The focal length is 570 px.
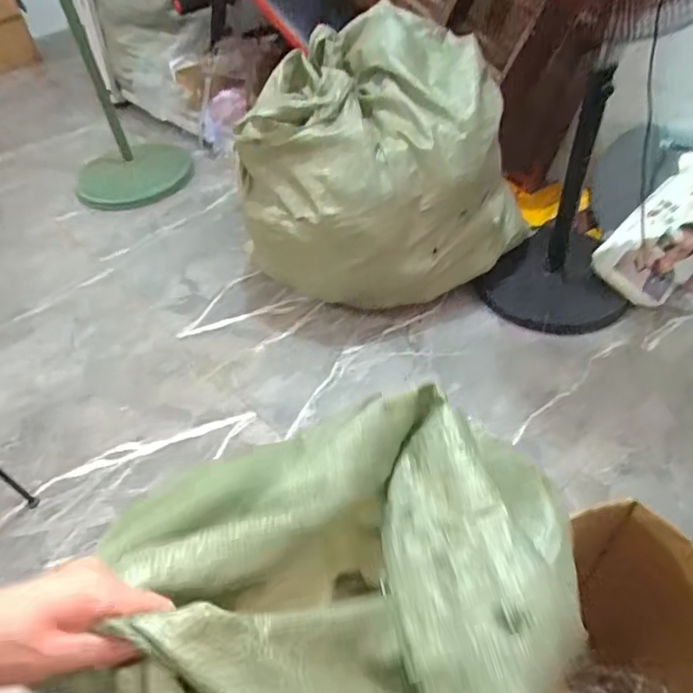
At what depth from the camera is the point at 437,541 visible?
22.56 inches

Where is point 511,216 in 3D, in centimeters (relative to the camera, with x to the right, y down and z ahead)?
(42.7, -33.4, 147.3)

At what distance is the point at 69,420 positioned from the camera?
4.735 ft

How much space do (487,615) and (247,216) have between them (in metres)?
1.107

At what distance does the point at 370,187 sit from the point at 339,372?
456 mm

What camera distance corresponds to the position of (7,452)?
4.563 ft

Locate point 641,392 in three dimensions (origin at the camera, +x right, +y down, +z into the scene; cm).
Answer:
(66.5, 10.4, 128.3)

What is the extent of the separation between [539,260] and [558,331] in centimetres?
30.2

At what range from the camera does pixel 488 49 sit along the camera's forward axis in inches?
67.47

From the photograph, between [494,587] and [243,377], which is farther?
[243,377]

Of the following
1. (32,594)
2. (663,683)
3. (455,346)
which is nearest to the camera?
(32,594)

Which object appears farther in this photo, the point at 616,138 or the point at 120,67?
the point at 120,67

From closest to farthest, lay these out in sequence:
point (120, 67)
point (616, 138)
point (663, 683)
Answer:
1. point (663, 683)
2. point (616, 138)
3. point (120, 67)

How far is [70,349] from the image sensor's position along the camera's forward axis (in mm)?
1539

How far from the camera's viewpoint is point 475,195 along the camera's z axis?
4.496ft

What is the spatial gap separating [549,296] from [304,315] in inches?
26.59

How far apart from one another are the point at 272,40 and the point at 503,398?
167.0 centimetres

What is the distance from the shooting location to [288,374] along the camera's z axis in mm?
1453

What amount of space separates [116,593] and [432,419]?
410mm

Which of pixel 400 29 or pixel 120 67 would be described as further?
pixel 120 67

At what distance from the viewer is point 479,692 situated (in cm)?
44.8

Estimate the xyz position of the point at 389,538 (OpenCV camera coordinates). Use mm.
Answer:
(41, 183, 542)

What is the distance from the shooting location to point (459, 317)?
1529mm
